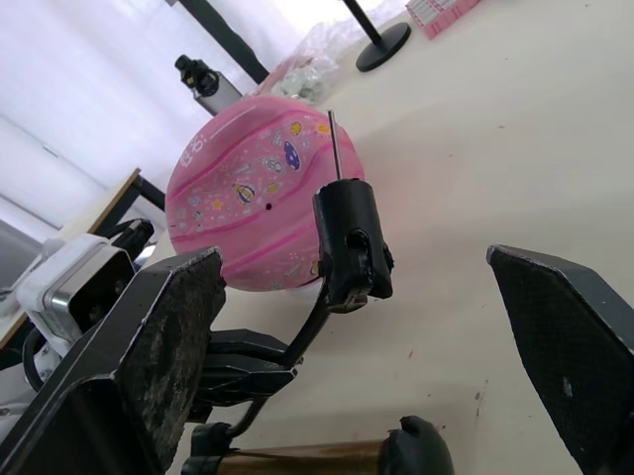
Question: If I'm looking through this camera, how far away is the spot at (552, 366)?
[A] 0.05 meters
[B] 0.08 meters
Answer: B

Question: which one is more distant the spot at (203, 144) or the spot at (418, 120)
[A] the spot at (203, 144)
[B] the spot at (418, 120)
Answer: B

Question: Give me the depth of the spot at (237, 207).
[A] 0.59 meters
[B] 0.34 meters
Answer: B

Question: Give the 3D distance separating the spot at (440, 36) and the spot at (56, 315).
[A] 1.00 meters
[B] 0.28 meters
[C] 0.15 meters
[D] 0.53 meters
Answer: D

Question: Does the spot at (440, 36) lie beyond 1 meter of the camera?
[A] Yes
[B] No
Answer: B

